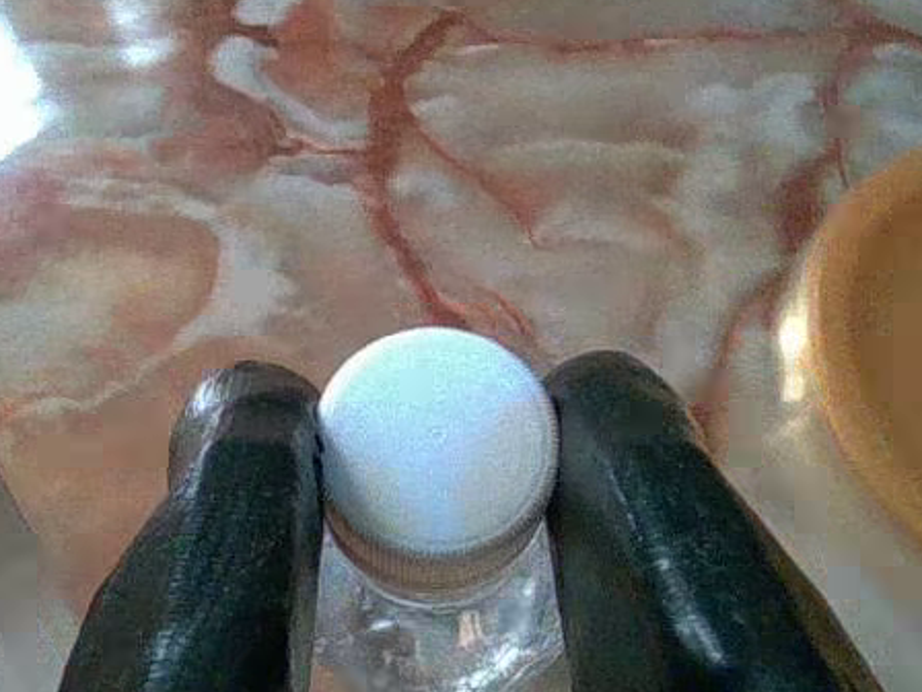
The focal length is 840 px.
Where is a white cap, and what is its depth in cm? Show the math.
Position in the image: (437, 421)
Opposite edges: (430, 327), (450, 590)
Apparent size = √((450 − 430)² + (590 − 327)²) = 264 px
True size ≈ 3.0 cm
Depth = focal length × true size ÷ apparent size = 840 × 3.0 ÷ 264 = 9.5 cm
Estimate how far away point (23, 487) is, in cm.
22.1
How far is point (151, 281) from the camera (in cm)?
24.9
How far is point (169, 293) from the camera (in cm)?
24.7
